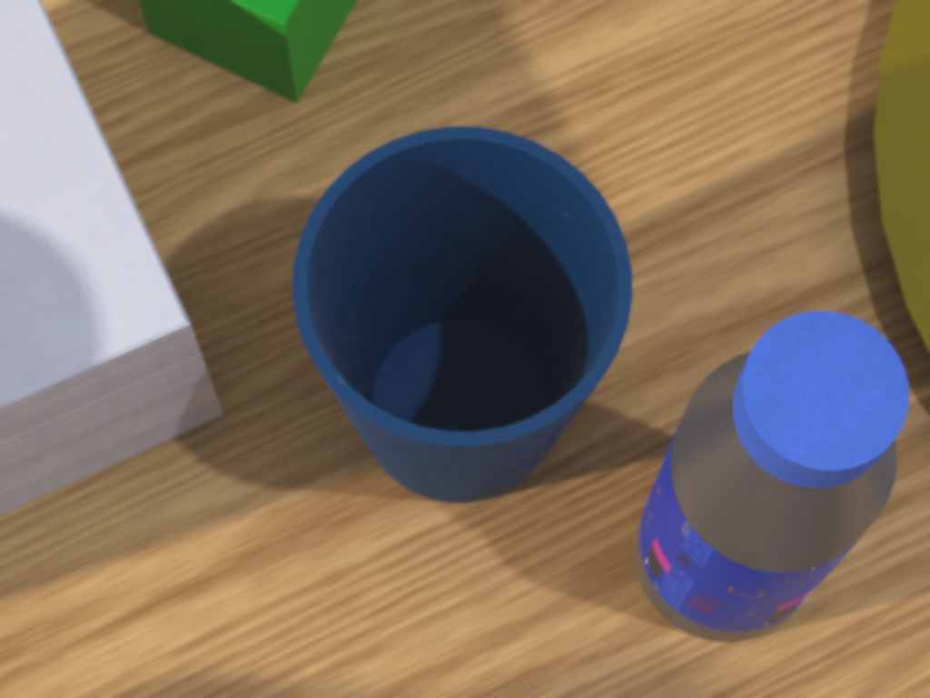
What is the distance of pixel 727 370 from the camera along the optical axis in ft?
1.303

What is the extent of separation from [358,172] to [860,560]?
16.4 cm

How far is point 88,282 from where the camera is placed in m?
0.436

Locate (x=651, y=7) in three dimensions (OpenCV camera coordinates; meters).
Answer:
(0.050, -0.091, 0.538)

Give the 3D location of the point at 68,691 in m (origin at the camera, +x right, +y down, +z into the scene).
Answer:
(-0.094, 0.081, 0.480)

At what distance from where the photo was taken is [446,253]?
47.2 centimetres

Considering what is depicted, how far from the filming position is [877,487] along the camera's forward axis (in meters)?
0.388

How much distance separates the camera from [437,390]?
1.640ft

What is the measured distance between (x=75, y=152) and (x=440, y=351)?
4.25 inches

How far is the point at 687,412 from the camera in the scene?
1.319 ft

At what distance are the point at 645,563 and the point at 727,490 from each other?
0.090 meters

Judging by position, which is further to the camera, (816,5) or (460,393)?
(816,5)

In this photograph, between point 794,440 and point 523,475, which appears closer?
point 794,440

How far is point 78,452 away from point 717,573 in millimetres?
156

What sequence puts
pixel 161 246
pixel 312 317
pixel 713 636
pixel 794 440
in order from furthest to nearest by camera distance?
1. pixel 161 246
2. pixel 713 636
3. pixel 312 317
4. pixel 794 440

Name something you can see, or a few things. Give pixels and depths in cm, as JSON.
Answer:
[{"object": "bottle", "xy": [772, 476], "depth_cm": 37.5}]

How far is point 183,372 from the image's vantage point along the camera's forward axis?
45.9 cm

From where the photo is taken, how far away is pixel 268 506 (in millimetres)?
494
